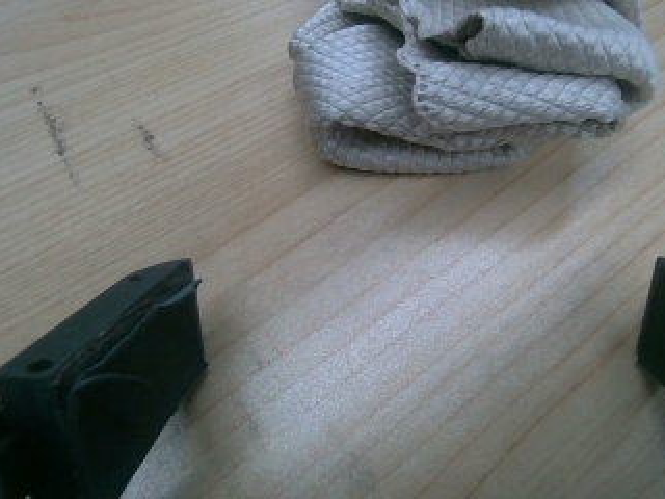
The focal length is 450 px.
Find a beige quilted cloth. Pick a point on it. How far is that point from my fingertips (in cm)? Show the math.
Where the fingertips would meet: at (410, 279), depth ≈ 11.4 cm
Beige quilted cloth: at (443, 82), depth ≈ 8.2 cm
Forward = object depth - fingertip depth = 8.2 - 11.4 = -3.2 cm
Right of the fingertips ≈ 0.3 cm
Down from the fingertips ≈ -3.8 cm
Total distance = √(forward² + right² + down²) = √((-3.2)² + 0.3² + (-3.8)²) = 5.0 cm
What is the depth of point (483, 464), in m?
0.088
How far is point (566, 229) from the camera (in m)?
0.111
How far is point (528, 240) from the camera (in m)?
0.110
